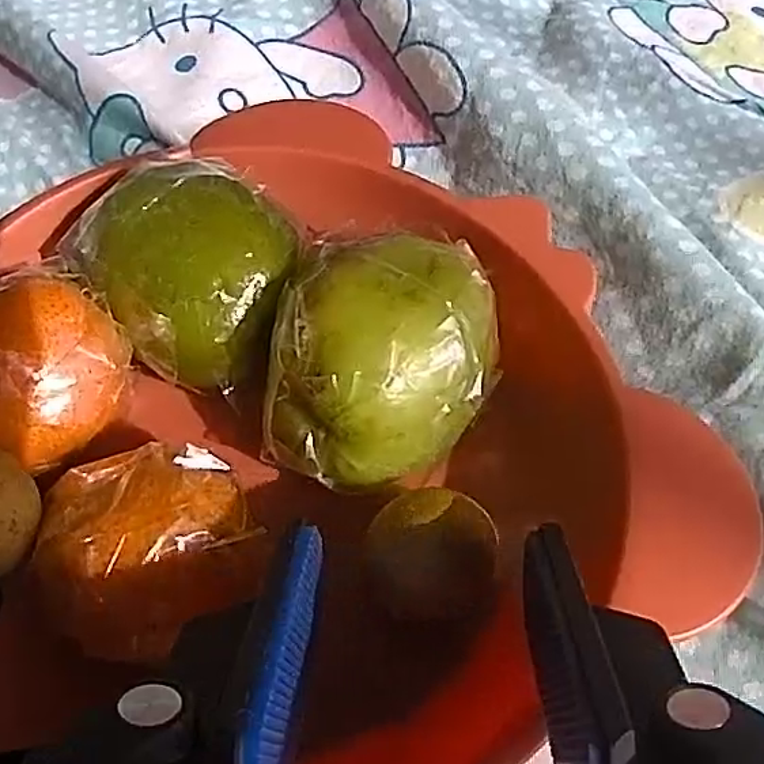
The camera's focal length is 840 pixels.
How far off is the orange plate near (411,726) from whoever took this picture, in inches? 4.9 in
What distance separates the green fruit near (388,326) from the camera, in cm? 13.9 cm
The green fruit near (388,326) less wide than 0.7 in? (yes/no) No
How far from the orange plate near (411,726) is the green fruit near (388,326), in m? 0.066 m
